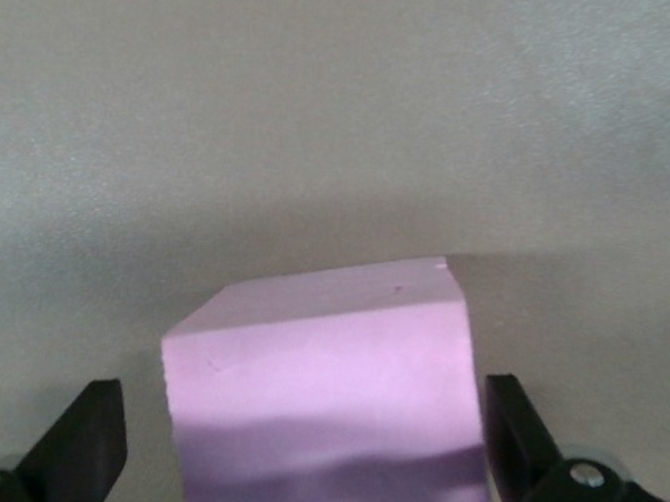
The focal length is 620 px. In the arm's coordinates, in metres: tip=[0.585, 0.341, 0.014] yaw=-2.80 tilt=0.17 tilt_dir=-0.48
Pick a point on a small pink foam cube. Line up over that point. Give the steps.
Small pink foam cube: at (323, 388)
Where the gripper would land: (307, 385)
Error right in the image ≈ 0.011 m
Error up in the image ≈ 0.017 m
Image right, in the arm's axes = (cos(yaw), sin(yaw)) = (cos(-2.80), sin(-2.80)) = (-0.942, -0.335)
Image up, in the arm's axes = (-sin(yaw), cos(yaw)) = (0.335, -0.942)
Move = error right * image right + error up * image up = 0.011 * (-0.942, -0.335) + 0.017 * (0.335, -0.942) = (-0.005, -0.020) m
Target = tip + move = (0.585, 0.341) + (-0.005, -0.020) = (0.580, 0.321) m
Length of the move = sqrt((-0.005)^2 + (-0.020)^2) = 0.021 m
Lined up before the move (within 0.02 m)? 0.021 >= 0.02, so no
